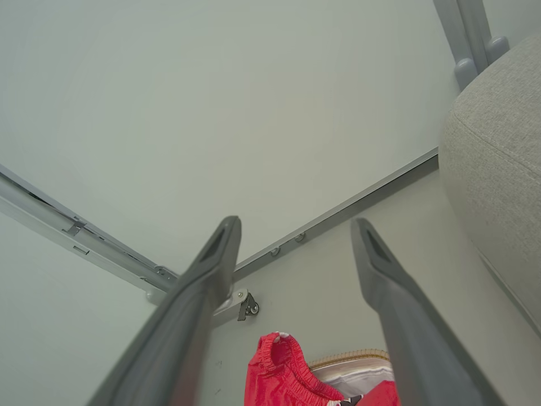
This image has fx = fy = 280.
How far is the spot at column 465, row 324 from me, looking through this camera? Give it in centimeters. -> 43.8
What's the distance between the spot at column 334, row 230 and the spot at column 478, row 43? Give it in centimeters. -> 53.3
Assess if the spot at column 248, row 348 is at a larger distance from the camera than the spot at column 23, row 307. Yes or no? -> yes
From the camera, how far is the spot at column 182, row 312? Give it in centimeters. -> 7.0
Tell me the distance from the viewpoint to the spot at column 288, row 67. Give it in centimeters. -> 53.4
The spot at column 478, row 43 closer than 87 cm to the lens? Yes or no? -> yes
